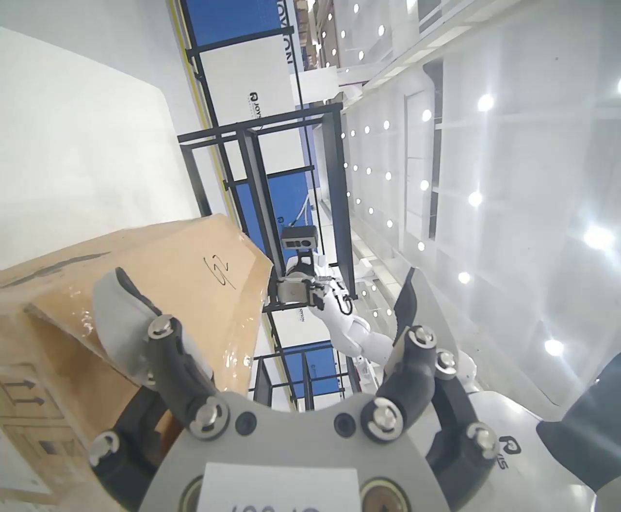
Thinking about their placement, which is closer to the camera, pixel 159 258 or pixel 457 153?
pixel 159 258

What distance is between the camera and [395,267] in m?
5.772

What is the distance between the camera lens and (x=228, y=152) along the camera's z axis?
2.731 metres

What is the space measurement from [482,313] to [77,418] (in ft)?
19.075

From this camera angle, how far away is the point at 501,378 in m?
3.996

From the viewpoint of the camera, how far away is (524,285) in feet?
12.235

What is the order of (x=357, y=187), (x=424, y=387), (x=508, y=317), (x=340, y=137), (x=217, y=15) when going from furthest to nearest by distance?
(x=357, y=187) > (x=508, y=317) > (x=217, y=15) > (x=340, y=137) > (x=424, y=387)

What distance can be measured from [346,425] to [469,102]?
530.6 cm

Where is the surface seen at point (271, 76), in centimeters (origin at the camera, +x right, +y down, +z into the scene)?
(-27.4, -200.2, 246.0)

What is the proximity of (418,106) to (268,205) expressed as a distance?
4.944 metres

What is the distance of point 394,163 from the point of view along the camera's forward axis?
524.2 centimetres

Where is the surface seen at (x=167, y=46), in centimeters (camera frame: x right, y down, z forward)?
(-116.3, -192.0, 194.1)

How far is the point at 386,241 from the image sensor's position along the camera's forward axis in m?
6.056

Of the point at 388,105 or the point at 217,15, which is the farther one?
the point at 388,105

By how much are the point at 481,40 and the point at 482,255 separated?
352.6 centimetres

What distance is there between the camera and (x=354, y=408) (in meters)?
0.061

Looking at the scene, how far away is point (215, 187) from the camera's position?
9.004 ft

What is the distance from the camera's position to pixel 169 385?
7.0cm

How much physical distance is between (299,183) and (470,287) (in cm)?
409.2

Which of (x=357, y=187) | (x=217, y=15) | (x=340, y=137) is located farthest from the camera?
(x=357, y=187)

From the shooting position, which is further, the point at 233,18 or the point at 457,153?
the point at 457,153

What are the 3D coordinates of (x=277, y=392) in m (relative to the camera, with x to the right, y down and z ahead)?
(-0.274, 1.928, 3.349)

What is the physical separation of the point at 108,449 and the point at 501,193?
5098 millimetres
